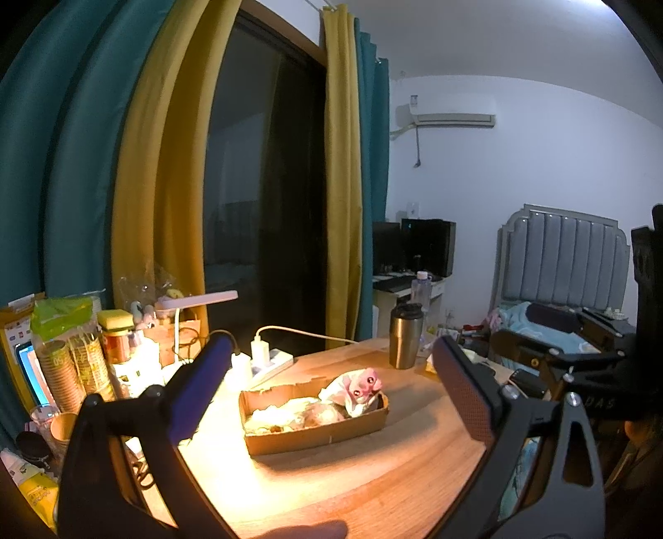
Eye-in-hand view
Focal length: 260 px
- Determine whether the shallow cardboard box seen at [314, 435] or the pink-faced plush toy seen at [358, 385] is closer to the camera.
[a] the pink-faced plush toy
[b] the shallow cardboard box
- b
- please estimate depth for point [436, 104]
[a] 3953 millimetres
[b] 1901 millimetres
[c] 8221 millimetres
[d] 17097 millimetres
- b
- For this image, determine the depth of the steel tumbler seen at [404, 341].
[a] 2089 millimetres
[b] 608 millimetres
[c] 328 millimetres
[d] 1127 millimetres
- b
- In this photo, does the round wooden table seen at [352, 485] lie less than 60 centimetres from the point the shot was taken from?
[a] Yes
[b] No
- a
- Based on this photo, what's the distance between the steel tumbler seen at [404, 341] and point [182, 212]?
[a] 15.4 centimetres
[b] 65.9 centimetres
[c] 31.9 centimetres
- b
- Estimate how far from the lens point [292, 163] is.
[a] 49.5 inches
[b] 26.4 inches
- a
